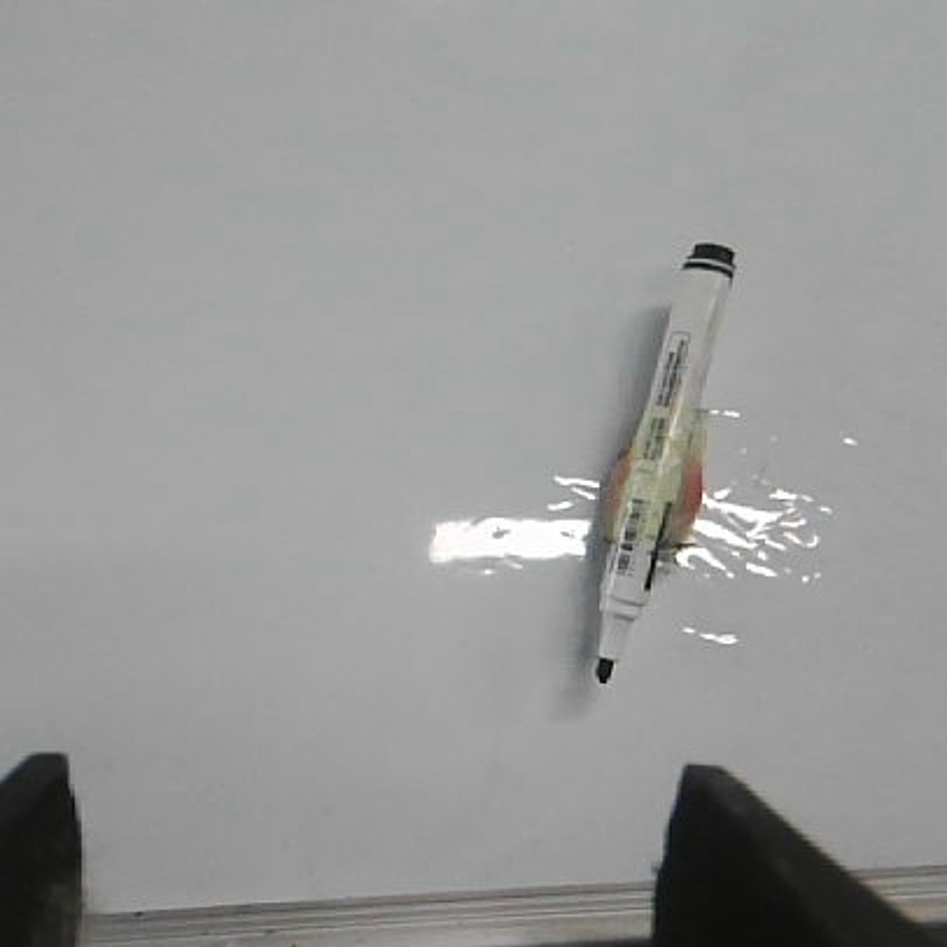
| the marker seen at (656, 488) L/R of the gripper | right |
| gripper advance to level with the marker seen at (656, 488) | 22.5 cm |
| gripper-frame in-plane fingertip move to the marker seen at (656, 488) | 8.7 cm right, then 4.1 cm down |
